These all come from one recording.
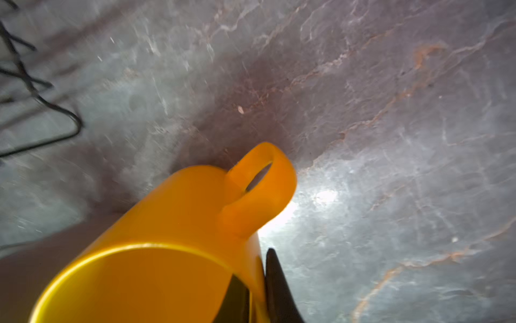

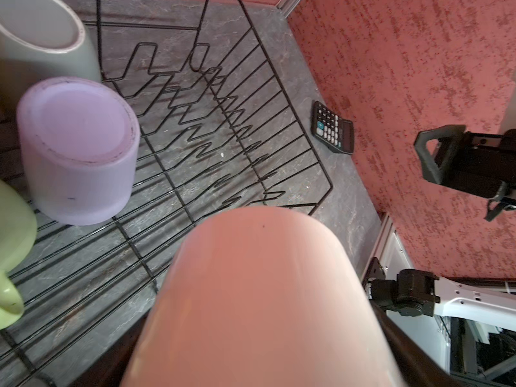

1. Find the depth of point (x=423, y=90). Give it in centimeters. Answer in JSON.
{"answer_cm": 57.3}
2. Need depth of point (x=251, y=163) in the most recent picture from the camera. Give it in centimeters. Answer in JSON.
{"answer_cm": 41.4}
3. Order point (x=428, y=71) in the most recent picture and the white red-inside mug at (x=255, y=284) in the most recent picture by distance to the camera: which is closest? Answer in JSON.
{"answer": "white red-inside mug at (x=255, y=284) in the most recent picture"}
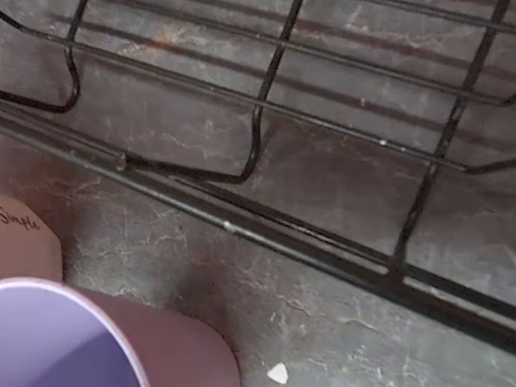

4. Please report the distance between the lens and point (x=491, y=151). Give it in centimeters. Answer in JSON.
{"answer_cm": 24.3}
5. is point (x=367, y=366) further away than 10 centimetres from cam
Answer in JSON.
{"answer": true}
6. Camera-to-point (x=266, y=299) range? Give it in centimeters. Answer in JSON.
{"answer_cm": 25.3}
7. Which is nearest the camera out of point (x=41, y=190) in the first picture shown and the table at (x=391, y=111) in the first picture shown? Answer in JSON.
{"answer": "table at (x=391, y=111) in the first picture shown"}
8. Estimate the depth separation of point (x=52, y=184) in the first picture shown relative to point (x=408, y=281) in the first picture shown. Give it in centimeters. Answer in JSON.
{"answer_cm": 2.3}
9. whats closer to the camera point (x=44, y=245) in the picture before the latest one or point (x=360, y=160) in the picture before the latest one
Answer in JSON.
{"answer": "point (x=44, y=245) in the picture before the latest one"}
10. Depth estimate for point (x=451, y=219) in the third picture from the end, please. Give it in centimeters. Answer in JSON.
{"answer_cm": 14.0}
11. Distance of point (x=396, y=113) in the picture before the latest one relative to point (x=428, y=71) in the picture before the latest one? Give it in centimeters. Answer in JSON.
{"answer_cm": 11.4}
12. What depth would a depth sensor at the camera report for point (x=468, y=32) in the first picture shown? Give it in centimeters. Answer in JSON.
{"answer_cm": 11.4}
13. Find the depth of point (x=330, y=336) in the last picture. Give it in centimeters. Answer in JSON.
{"answer_cm": 24.4}
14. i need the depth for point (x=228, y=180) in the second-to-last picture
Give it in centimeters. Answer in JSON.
{"answer_cm": 38.1}
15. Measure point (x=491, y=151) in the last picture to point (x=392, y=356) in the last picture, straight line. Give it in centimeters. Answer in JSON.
{"answer_cm": 8.9}
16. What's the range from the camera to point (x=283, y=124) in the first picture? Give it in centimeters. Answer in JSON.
{"answer_cm": 14.1}
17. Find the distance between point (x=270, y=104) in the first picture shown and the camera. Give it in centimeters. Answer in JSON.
{"answer_cm": 13.9}
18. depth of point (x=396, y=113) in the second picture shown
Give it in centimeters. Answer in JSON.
{"answer_cm": 63.2}
